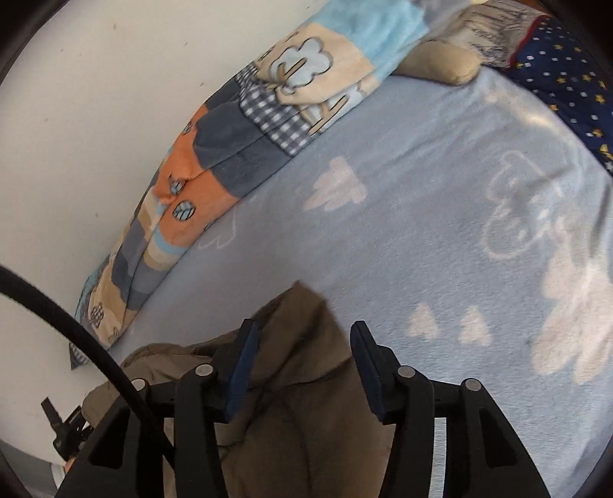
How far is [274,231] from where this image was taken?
1.095 ft

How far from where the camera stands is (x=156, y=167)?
72.1 centimetres

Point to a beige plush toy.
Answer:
[440, 63]

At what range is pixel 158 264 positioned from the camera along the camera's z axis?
466 millimetres

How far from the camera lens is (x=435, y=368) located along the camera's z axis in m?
0.145

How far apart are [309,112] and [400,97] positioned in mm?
154

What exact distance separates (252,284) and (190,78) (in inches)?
28.62

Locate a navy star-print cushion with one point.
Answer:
[566, 77]

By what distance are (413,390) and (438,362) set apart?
11.2cm

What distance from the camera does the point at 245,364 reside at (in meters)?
0.087

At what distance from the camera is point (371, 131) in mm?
294

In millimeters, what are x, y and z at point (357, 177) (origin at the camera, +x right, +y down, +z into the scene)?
(70, -109, 278)

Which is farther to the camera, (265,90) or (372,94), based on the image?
(372,94)

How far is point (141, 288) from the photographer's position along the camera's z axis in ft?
1.671

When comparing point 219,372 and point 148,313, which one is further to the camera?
point 148,313

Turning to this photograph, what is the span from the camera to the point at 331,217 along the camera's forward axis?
0.916 ft

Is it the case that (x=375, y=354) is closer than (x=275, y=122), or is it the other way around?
(x=375, y=354)

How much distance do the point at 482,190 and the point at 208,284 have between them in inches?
16.20

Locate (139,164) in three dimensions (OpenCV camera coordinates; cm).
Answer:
(-62.1, -38.1, 68.3)

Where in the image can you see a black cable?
[77, 326]
